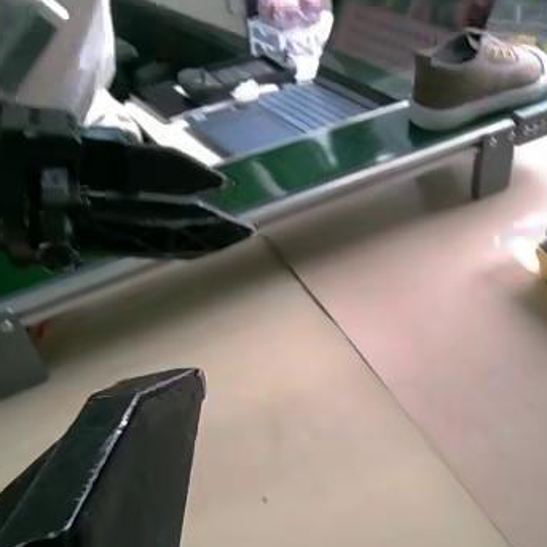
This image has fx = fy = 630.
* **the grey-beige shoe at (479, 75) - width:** 7.3 centimetres
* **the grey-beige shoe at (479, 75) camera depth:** 54.7 centimetres
